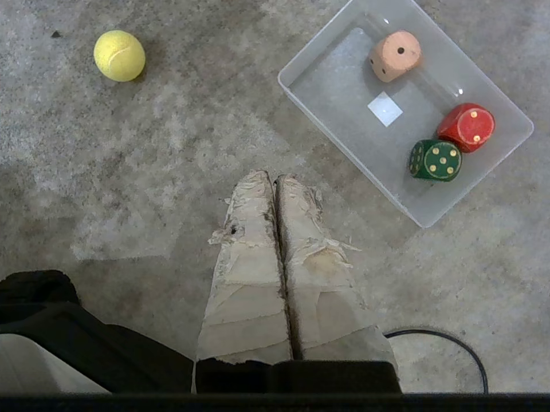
Query: Find the distance between the spot at (32,238) and the camera.
(A) 1.141 m
(B) 2.429 m
(C) 0.252 m
(D) 0.536 m
Result: D
Query: the depth at the spot at (542,271)?
(A) 0.556 m
(B) 0.951 m
Result: A
Query: Estimate the distance between the camera and the spot at (146,131).
(A) 0.282 m
(B) 0.525 m
Result: B
Query: Please estimate how far the spot at (159,233) lies from the spot at (24,73).
(A) 0.077 m
(B) 0.312 m
(C) 0.155 m
(D) 0.631 m
Result: B
Query: The spot at (24,73) is how far from the camera?
(A) 0.059 m
(B) 0.250 m
(C) 0.122 m
(D) 0.513 m
Result: D
Query: I'd like the distance from the camera to the spot at (522,31).
(A) 1.128 m
(B) 0.527 m
(C) 2.413 m
(D) 5.164 m
Result: B
Query: Under 0.2 m from the camera, the spot at (415,335)?
(A) Yes
(B) No
Result: B
